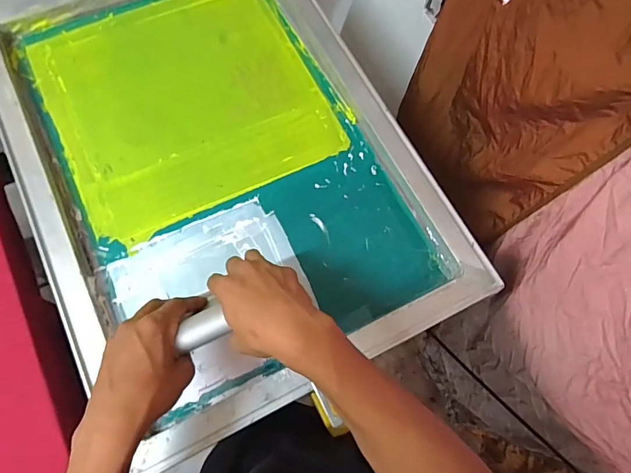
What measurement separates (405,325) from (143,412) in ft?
0.929

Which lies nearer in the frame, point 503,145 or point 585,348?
point 585,348

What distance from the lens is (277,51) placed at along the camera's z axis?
2.109 feet

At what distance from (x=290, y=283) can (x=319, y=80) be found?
0.368 metres

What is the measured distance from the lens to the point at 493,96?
62.5 centimetres

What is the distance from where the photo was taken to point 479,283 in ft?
1.643

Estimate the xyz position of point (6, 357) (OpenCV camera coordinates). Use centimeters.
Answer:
(-37.2, 14.7, 49.8)

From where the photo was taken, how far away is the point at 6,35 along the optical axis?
0.619 m

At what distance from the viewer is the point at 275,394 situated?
1.435 ft

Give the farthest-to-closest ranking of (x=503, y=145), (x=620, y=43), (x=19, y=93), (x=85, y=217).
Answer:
1. (x=503, y=145)
2. (x=19, y=93)
3. (x=85, y=217)
4. (x=620, y=43)

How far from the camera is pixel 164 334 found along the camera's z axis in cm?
35.8

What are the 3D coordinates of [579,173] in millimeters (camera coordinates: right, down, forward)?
(316, -74, 508)

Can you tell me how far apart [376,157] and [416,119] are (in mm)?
340

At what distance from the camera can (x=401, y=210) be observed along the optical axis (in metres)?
0.554

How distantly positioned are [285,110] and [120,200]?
0.253 m

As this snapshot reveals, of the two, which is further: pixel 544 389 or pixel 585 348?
pixel 544 389

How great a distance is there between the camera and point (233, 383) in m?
0.465

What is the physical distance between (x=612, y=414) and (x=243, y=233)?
523 mm

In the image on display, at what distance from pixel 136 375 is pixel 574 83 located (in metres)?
0.531

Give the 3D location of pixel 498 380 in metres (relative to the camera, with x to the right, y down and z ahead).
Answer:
(0.333, 0.265, 0.751)

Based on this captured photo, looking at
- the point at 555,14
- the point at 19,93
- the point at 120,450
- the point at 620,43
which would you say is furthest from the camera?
the point at 19,93

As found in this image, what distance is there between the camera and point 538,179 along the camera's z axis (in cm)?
57.3

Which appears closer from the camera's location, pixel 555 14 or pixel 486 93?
pixel 555 14
